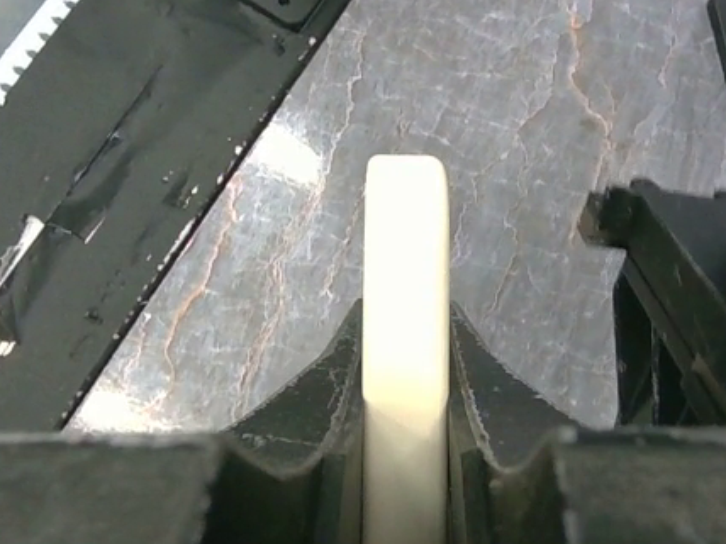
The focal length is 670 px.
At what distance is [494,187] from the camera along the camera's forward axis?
38.0cm

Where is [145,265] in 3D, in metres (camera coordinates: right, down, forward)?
(-0.112, -0.004, 0.353)

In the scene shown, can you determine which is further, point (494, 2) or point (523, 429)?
point (494, 2)

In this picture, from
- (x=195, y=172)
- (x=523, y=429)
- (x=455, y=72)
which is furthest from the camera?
(x=455, y=72)

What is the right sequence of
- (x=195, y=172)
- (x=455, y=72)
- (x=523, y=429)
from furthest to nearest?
(x=455, y=72) → (x=195, y=172) → (x=523, y=429)

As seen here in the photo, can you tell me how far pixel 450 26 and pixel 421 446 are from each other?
1.129 feet

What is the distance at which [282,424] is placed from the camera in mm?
86

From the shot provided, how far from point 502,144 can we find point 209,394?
21.4 centimetres

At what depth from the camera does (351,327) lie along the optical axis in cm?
13.1

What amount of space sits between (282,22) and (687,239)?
303 mm

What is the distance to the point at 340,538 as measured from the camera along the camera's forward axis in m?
0.069

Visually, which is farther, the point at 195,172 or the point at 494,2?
the point at 494,2

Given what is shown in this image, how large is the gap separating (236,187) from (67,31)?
0.120 m

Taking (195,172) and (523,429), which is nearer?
(523,429)

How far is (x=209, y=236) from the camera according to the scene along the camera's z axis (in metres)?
0.359

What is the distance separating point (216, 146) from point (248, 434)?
300 millimetres

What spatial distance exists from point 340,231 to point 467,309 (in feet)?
0.274

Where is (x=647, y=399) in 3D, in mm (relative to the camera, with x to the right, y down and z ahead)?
(71, 32, 162)

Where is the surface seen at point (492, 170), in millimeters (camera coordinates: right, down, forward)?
(76, -60, 381)

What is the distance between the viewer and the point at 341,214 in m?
0.368

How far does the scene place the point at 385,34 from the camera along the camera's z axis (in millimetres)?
379

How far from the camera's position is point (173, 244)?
1.167ft

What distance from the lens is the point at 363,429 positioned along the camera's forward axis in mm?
92
